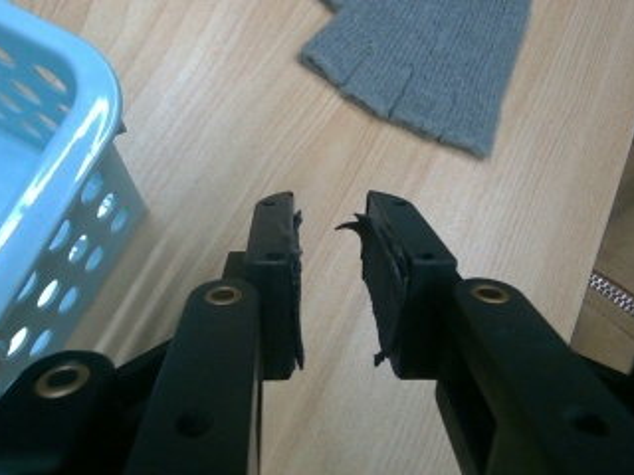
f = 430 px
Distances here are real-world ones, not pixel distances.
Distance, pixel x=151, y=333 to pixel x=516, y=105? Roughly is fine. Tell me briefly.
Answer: Pixel x=151, y=333 and pixel x=516, y=105 sit about 19 cm from each other.
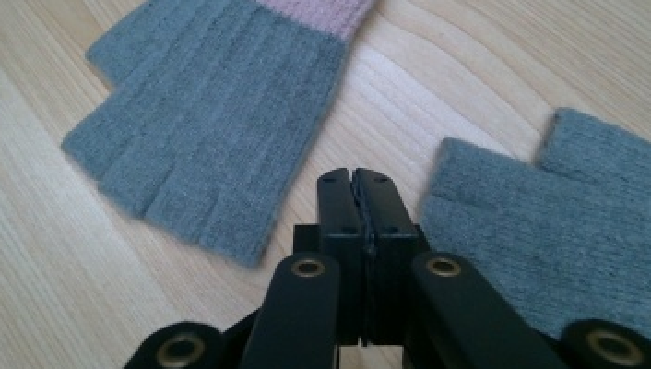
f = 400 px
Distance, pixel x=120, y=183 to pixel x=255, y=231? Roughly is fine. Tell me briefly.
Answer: Pixel x=120, y=183 and pixel x=255, y=231 sit about 6 cm from each other.
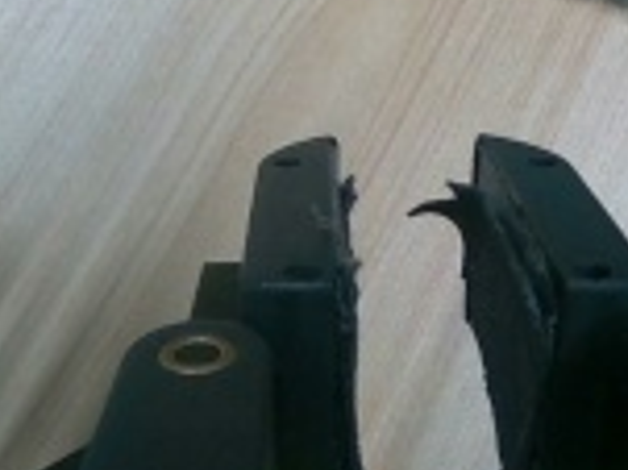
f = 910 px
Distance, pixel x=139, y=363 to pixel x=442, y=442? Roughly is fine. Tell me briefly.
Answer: Pixel x=139, y=363 and pixel x=442, y=442 sit about 9 cm from each other.
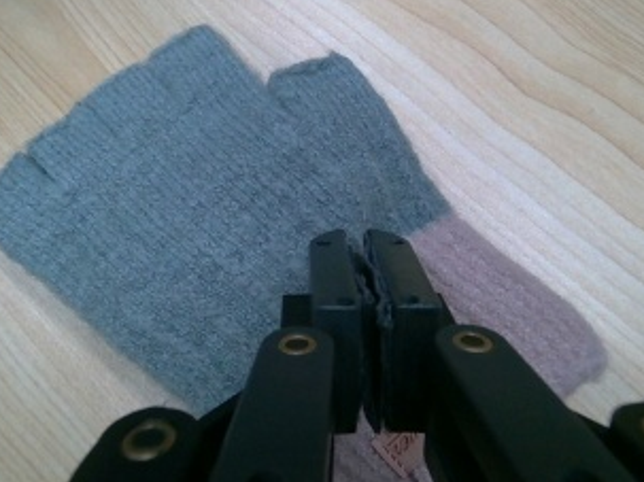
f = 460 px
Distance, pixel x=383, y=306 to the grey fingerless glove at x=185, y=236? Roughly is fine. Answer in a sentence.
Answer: Pixel x=383, y=306 and the grey fingerless glove at x=185, y=236 sit about 7 cm from each other.
